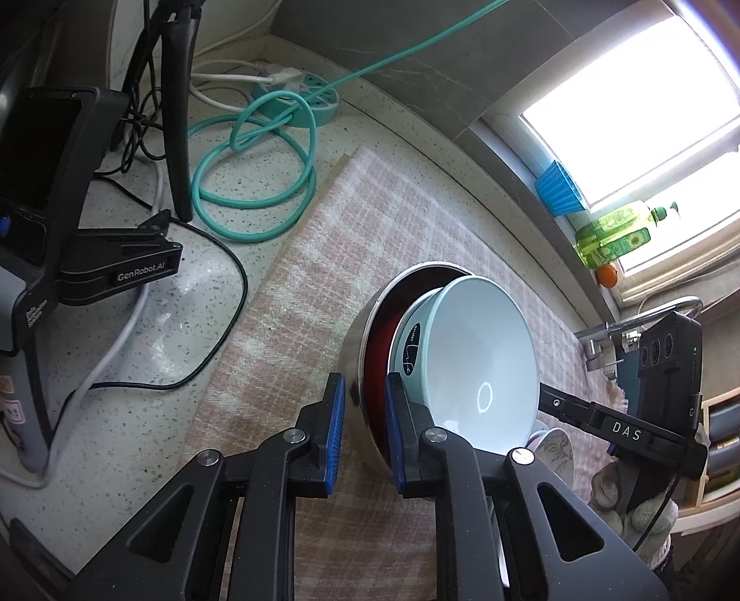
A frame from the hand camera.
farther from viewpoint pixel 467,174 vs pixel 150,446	pixel 467,174
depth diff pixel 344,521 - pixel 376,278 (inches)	-3
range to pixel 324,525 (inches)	6
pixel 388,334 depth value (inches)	5
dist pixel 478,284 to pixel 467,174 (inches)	14
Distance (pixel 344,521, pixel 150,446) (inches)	6
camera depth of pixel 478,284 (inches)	6
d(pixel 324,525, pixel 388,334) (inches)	6
